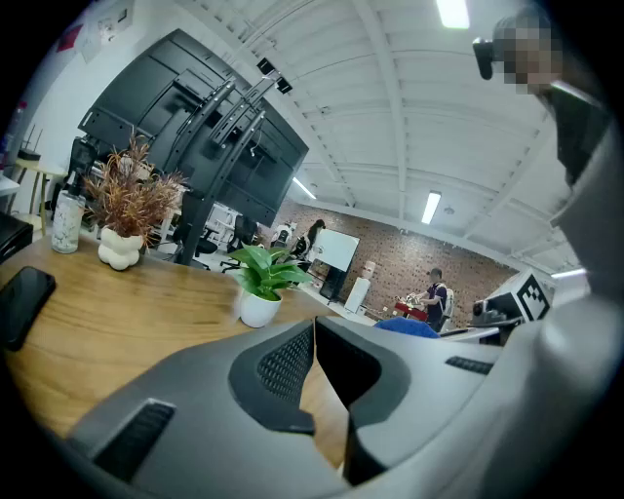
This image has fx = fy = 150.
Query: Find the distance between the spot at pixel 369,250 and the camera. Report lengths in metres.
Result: 3.53 m.
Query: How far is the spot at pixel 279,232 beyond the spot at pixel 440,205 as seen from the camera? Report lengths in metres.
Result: 1.17 m.
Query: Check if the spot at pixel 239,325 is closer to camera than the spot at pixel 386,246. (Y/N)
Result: Y.
